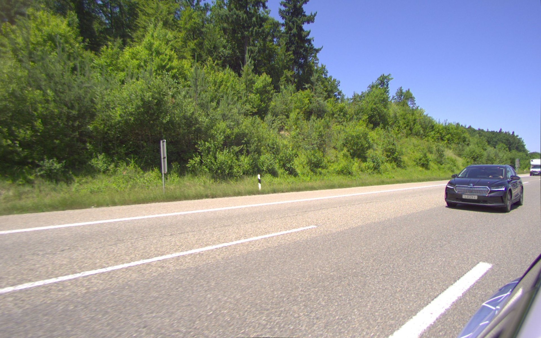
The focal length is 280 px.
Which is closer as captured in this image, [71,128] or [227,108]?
[71,128]

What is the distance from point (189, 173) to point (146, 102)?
14.7ft

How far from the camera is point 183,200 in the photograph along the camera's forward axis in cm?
1211

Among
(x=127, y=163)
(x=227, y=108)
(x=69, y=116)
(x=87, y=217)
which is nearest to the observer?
(x=87, y=217)

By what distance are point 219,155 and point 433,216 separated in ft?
42.6

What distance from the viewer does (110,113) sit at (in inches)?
558

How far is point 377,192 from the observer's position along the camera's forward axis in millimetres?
15718

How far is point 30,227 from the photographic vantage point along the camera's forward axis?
21.7ft

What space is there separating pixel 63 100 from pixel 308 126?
21.5 meters

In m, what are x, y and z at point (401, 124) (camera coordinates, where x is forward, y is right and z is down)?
(54.76, 26.42, -7.78)

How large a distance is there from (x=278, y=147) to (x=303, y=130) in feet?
37.1

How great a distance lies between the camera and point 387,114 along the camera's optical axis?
165 feet

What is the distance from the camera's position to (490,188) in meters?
9.44

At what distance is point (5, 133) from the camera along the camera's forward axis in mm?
11895

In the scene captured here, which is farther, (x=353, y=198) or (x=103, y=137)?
(x=103, y=137)

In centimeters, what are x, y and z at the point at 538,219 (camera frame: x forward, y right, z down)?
(790, 767, 146)

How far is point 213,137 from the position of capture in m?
19.0

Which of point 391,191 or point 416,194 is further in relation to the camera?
point 391,191

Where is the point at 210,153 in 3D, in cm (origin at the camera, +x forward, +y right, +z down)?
(1836, -370, -78)

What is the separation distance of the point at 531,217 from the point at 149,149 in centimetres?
1655

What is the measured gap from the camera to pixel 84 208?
977 centimetres

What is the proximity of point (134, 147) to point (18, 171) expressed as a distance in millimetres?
5335

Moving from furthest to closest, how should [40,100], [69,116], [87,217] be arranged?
[69,116] > [40,100] > [87,217]
